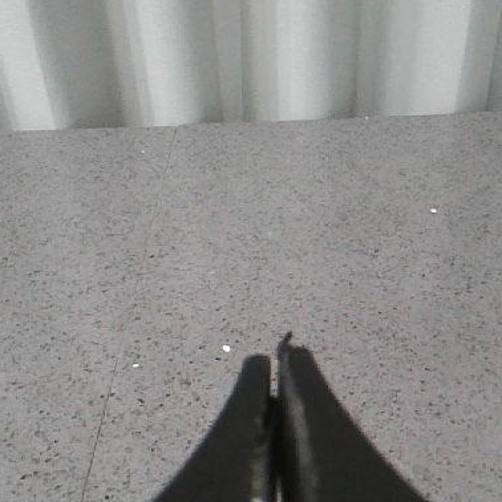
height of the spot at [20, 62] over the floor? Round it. ~7 cm
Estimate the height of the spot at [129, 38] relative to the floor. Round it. ~8 cm
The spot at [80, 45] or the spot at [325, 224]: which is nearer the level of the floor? The spot at [325, 224]
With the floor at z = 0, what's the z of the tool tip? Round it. ~19 cm
